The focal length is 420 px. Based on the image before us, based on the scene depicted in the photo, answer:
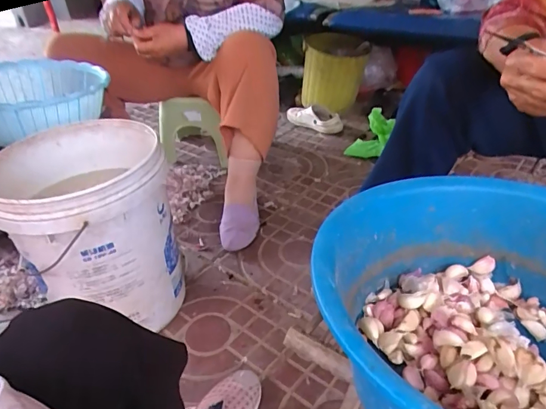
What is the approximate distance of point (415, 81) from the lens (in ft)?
2.330

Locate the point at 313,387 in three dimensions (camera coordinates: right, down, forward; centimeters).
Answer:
(7.1, 32.3, 74.5)

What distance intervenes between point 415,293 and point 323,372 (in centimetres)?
36.2

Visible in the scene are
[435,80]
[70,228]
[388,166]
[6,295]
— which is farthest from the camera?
[6,295]

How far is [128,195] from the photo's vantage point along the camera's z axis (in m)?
0.653

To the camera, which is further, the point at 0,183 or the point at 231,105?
the point at 231,105

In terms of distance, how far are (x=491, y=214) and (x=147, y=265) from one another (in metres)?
0.558

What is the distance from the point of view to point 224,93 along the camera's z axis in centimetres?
92.5

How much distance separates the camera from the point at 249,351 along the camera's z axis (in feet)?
2.646

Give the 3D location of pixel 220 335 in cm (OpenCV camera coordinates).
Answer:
(-10.5, 26.2, 83.5)

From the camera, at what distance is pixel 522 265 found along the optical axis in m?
0.505

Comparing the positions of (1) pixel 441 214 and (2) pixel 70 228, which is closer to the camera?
(1) pixel 441 214

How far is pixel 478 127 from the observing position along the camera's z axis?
714mm

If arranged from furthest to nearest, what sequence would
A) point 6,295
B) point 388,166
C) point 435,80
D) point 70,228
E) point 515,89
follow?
point 6,295 > point 388,166 > point 435,80 > point 70,228 > point 515,89

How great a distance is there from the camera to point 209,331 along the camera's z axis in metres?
0.846

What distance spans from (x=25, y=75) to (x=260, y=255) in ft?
2.291

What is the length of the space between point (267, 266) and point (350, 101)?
92.8 centimetres

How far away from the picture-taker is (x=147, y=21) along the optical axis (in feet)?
3.043

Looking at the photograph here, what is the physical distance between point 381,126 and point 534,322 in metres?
1.043

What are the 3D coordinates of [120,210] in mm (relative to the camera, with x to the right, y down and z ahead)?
(-237, 10, 652)

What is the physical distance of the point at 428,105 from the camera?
715 millimetres

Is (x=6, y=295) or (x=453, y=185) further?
(x=6, y=295)

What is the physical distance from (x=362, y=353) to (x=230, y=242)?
749mm
